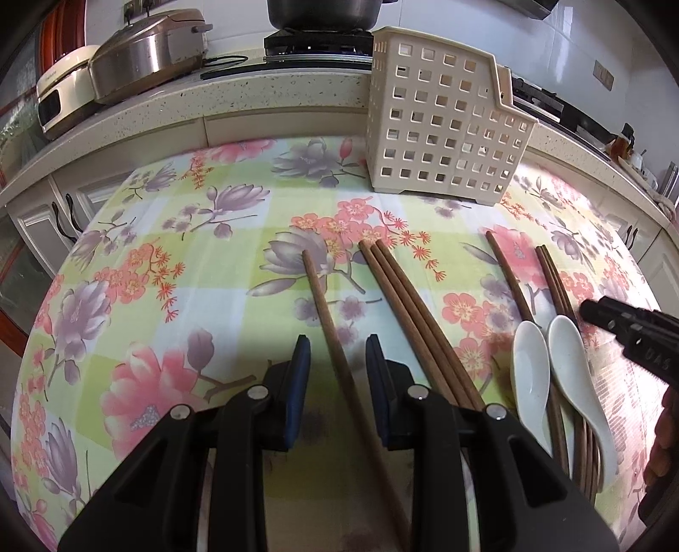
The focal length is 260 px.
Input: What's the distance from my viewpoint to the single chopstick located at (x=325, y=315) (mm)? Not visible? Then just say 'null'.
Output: 145 mm
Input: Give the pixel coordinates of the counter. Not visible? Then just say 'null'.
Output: (x=212, y=263)
